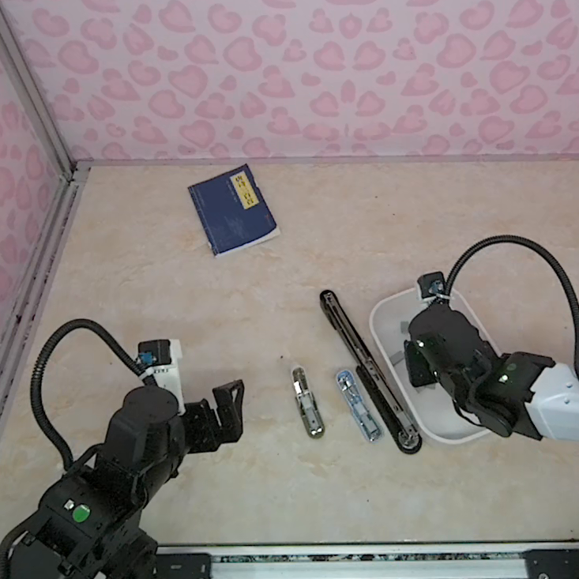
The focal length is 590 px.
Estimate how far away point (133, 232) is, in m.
1.13
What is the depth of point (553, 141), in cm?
123.6
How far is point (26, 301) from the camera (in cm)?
106.8
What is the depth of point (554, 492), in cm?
82.7
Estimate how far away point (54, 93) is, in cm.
113.9
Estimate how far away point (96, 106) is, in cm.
116.3
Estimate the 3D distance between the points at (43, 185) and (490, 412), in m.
0.98
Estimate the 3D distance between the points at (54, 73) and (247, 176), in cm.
40.7
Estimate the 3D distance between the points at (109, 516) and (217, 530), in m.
0.29
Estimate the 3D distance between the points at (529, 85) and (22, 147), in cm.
97.6
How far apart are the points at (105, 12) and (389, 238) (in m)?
0.64
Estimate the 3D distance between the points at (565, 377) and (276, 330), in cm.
50.5
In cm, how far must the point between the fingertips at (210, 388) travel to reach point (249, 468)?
14.0
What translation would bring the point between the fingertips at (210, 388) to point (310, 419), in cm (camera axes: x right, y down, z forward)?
13.7, 6.7, 6.8
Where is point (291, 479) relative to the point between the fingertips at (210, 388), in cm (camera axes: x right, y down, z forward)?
10.9, 13.8, 2.8
